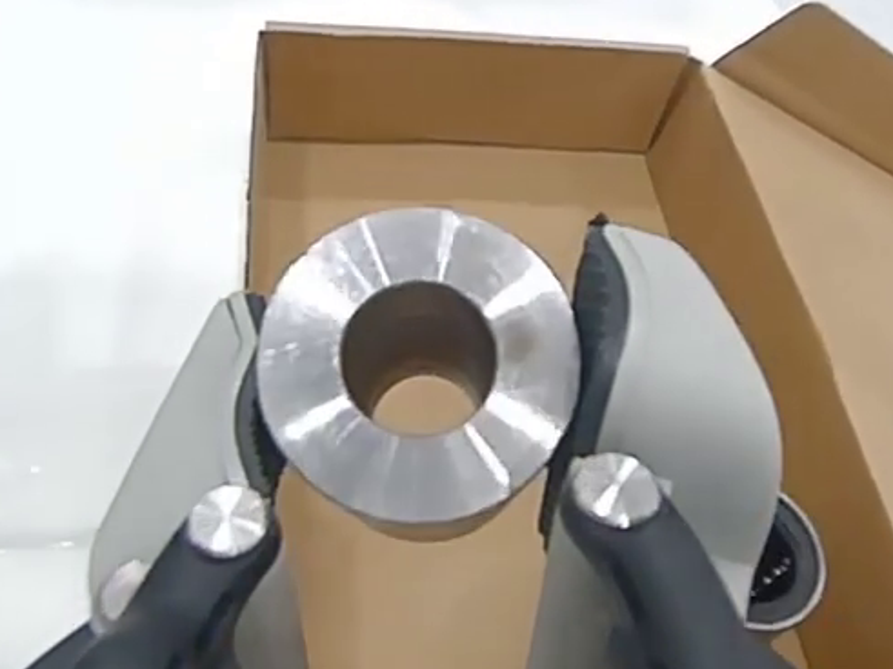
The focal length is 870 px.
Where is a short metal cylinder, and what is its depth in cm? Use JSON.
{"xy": [357, 297], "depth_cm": 11.2}
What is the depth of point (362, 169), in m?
0.441
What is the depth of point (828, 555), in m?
0.318
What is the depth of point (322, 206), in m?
0.424
